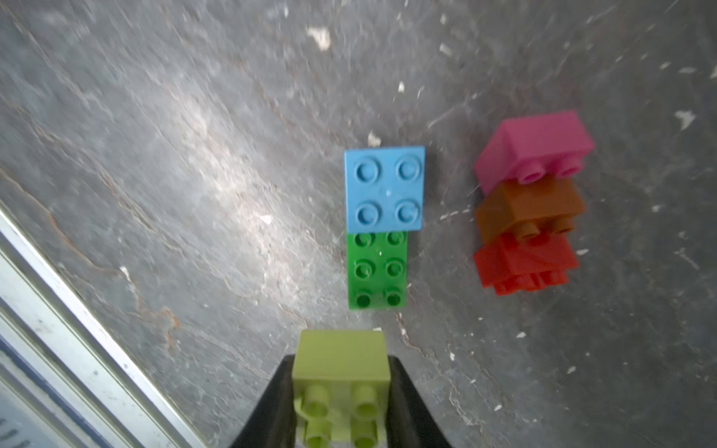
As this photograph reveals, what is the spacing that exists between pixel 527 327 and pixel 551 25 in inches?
6.42

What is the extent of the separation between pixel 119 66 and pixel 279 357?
175 millimetres

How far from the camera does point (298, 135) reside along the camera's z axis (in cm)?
13.3

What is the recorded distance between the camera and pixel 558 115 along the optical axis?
0.110 metres

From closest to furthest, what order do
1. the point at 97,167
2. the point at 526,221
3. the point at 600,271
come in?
the point at 526,221 < the point at 97,167 < the point at 600,271

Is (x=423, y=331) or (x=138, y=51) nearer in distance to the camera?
(x=138, y=51)

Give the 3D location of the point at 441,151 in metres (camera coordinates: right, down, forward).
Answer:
(0.052, -0.037, 0.137)

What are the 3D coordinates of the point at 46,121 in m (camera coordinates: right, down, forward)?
(-0.152, -0.049, 0.128)

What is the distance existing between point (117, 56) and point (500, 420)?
1.051 ft

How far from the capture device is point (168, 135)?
0.131m

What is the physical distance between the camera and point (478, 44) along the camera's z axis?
4.88 inches

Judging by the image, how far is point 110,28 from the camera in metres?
0.118

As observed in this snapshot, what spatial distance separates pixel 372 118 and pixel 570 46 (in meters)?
0.104

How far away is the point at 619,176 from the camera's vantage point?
0.143 m

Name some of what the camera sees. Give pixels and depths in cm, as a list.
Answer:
- green bar [378, 271]: 13.2 cm
- yellow-green brick [341, 354]: 8.5 cm

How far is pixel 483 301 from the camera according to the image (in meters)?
0.162

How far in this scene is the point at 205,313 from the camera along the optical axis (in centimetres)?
15.9

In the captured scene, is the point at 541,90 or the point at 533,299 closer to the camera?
the point at 541,90
